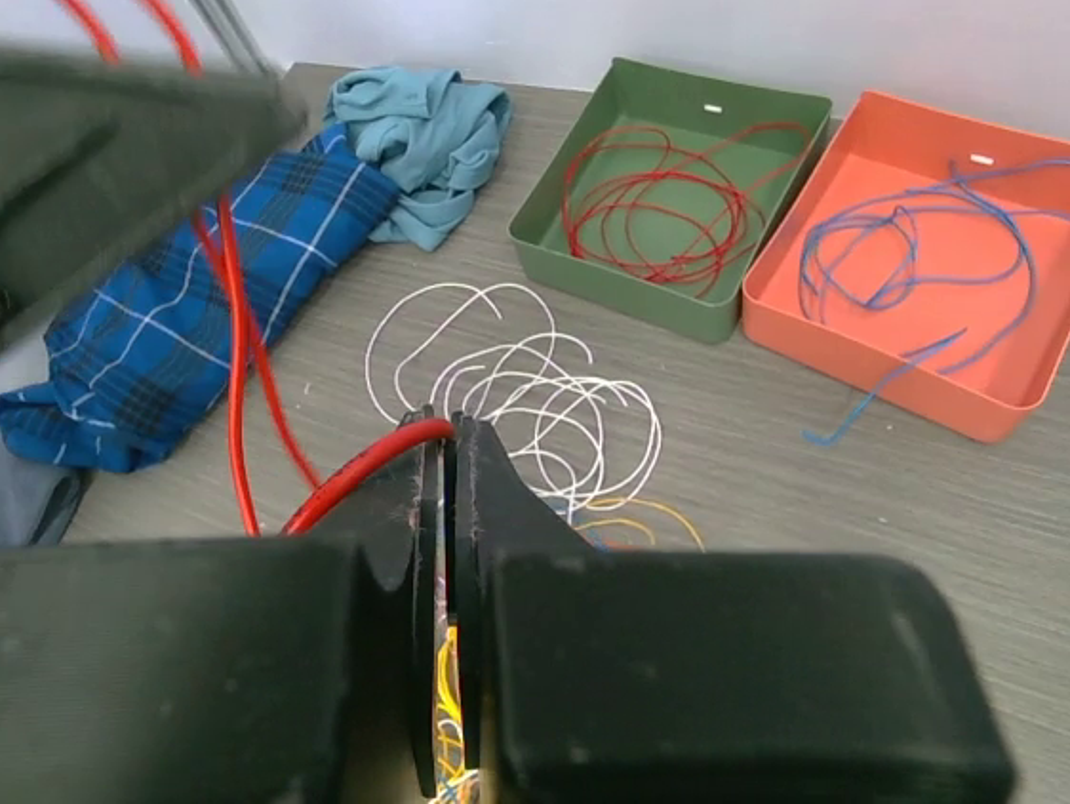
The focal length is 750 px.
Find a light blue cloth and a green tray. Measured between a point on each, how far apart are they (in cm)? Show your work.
Light blue cloth: pixel (429, 128), depth ~ 65.6 cm
Green tray: pixel (699, 109), depth ~ 62.8 cm
Difference across the image ~ 23.0 cm
Depth difference = 65.6 - 62.8 = 2.8 cm
Straight-line distance = sqrt(difference across the image**2 + depth difference**2) = sqrt(23.0**2 + 2.8**2) = 23.2 cm
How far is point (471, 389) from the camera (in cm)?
59.3
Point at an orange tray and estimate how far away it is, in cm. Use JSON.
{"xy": [893, 145], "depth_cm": 56.7}
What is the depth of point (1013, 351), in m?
0.491
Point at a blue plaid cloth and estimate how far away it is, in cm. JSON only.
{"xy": [141, 347], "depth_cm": 62.0}
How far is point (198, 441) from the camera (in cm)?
64.0
